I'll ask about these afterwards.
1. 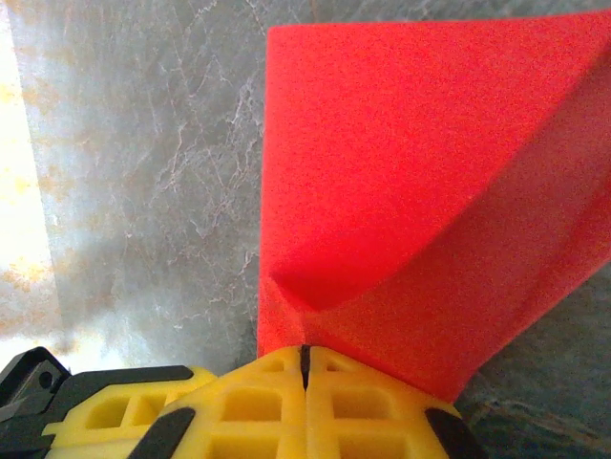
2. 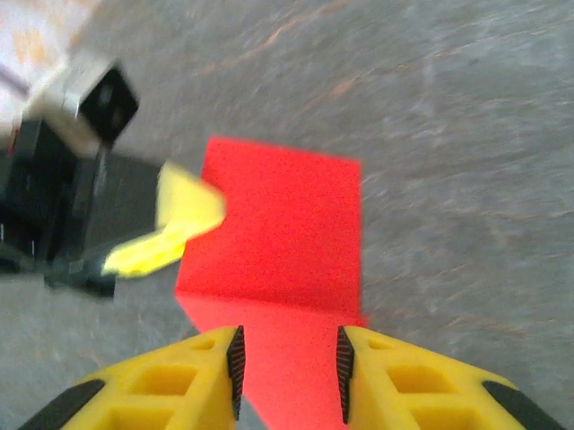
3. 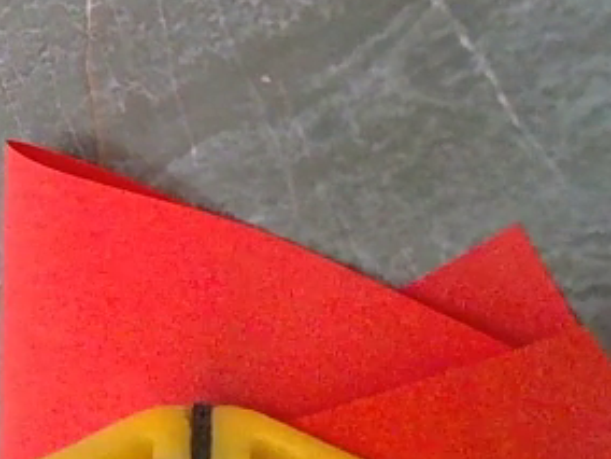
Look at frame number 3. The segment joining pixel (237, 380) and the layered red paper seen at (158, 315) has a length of 1.3 cm.
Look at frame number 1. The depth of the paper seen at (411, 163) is 6.4 cm.
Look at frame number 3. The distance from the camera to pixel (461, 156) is 7.2 cm.
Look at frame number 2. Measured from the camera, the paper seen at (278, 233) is 19.1 cm away.
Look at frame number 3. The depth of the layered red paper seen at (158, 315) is 9.7 cm.
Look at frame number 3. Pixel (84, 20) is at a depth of 10.1 cm.
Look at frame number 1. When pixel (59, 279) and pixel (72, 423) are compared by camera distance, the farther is pixel (59, 279).
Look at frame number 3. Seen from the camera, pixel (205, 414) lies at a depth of 9.0 cm.
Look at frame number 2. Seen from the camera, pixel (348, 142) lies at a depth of 23.6 cm.
